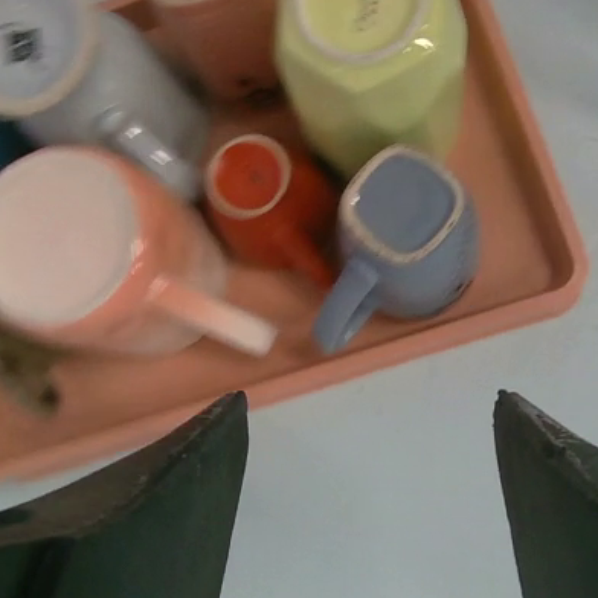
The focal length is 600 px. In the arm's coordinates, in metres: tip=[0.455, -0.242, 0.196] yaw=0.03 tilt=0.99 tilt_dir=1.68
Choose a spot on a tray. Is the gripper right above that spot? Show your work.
Tray: at (122, 405)
Where the gripper would land: (414, 401)
Error right in the picture: about -0.159 m
Error up in the picture: about -0.001 m
Picture right, in the arm's axes = (cos(yaw), sin(yaw)) = (cos(0.03), sin(0.03)) = (1.000, 0.030)
Picture up, in the arm's axes = (-sin(yaw), cos(yaw)) = (-0.030, 1.000)
Move = error right * picture right + error up * picture up = -0.159 * (1.000, 0.030) + (-0.001) * (-0.030, 1.000) = (-0.159, -0.006) m
Target = tip + move = (0.455, -0.242) + (-0.159, -0.006) = (0.296, -0.248) m
Length of the move = sqrt((-0.159)^2 + (-0.006)^2) = 0.159 m
Lined up (within 0.02 m)? 0.159 >= 0.02, so no
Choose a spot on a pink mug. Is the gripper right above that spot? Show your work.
Pink mug: at (86, 257)
Where the gripper would land: (414, 401)
Error right in the picture: about -0.124 m
Error up in the picture: about 0.059 m
Picture right, in the arm's axes = (cos(yaw), sin(yaw)) = (cos(0.03), sin(0.03)) = (1.000, 0.030)
Picture up, in the arm's axes = (-sin(yaw), cos(yaw)) = (-0.030, 1.000)
Move = error right * picture right + error up * picture up = -0.124 * (1.000, 0.030) + 0.059 * (-0.030, 1.000) = (-0.126, 0.055) m
Target = tip + move = (0.455, -0.242) + (-0.126, 0.055) = (0.329, -0.187) m
Length of the move = sqrt((-0.126)^2 + 0.055^2) = 0.137 m
Lined up (within 0.02 m)? 0.137 >= 0.02, so no
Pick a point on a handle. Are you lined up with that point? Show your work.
Handle: at (350, 305)
Where the gripper would land: (414, 401)
Error right in the picture: about -0.022 m
Error up in the picture: about 0.041 m
Picture right, in the arm's axes = (cos(yaw), sin(yaw)) = (cos(0.03), sin(0.03)) = (1.000, 0.030)
Picture up, in the arm's axes = (-sin(yaw), cos(yaw)) = (-0.030, 1.000)
Move = error right * picture right + error up * picture up = -0.022 * (1.000, 0.030) + 0.041 * (-0.030, 1.000) = (-0.023, 0.040) m
Target = tip + move = (0.455, -0.242) + (-0.023, 0.040) = (0.432, -0.202) m
Length of the move = sqrt((-0.023)^2 + 0.040^2) = 0.046 m
Lined up (within 0.02 m)? 0.046 >= 0.02, so no
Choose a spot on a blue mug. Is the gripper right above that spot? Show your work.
Blue mug: at (408, 215)
Where the gripper would land: (414, 401)
Error right in the picture: about 0.005 m
Error up in the picture: about 0.072 m
Picture right, in the arm's axes = (cos(yaw), sin(yaw)) = (cos(0.03), sin(0.03)) = (1.000, 0.030)
Picture up, in the arm's axes = (-sin(yaw), cos(yaw)) = (-0.030, 1.000)
Move = error right * picture right + error up * picture up = 0.005 * (1.000, 0.030) + 0.072 * (-0.030, 1.000) = (0.003, 0.072) m
Target = tip + move = (0.455, -0.242) + (0.003, 0.072) = (0.458, -0.170) m
Length of the move = sqrt(0.003^2 + 0.072^2) = 0.072 m
Lined up (within 0.02 m)? 0.072 >= 0.02, so no
